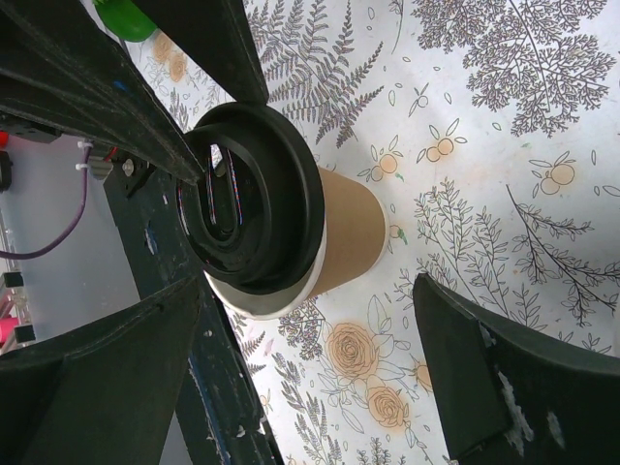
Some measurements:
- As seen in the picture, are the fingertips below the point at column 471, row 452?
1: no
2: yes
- 1
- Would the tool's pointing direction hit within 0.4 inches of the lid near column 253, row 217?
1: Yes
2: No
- 2
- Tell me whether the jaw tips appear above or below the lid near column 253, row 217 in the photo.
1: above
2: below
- 2
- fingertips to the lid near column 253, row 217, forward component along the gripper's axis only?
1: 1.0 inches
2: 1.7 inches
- 1
